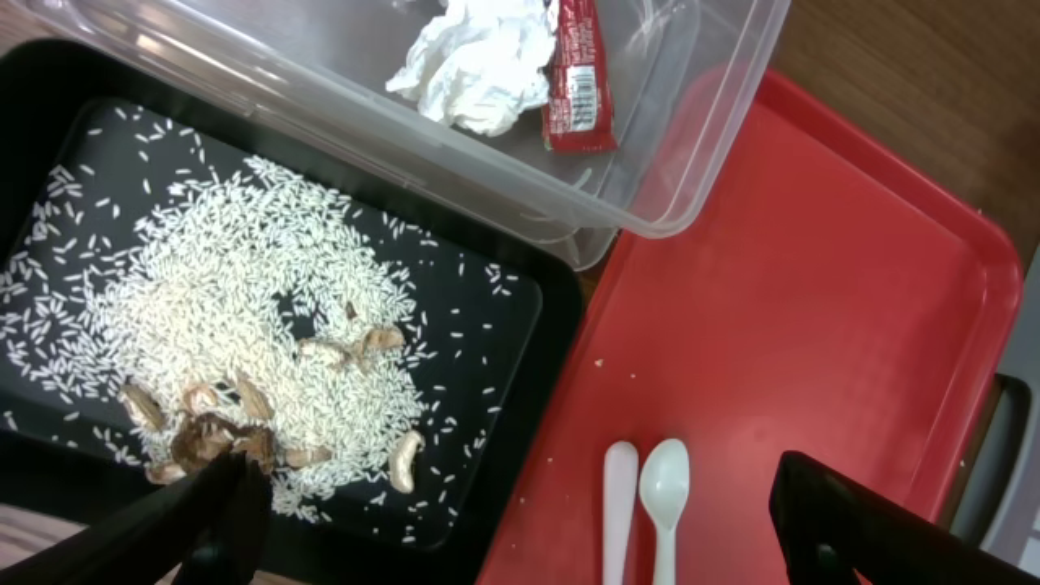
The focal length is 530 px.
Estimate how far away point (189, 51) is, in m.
0.254
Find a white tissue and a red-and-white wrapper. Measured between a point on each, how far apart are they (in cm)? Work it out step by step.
White tissue: pixel (472, 75), depth: about 26.0 cm
Red-and-white wrapper: pixel (579, 108), depth: about 28.0 cm
Difference in the image plane: about 5.6 cm
Depth difference = 28.0 - 26.0 = 2.0 cm
Total distance = sqrt(difference in the image plane^2 + depth difference^2) = sqrt(5.6^2 + 2.0^2) = 5.9 cm
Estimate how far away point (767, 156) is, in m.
0.339
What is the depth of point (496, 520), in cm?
27.7
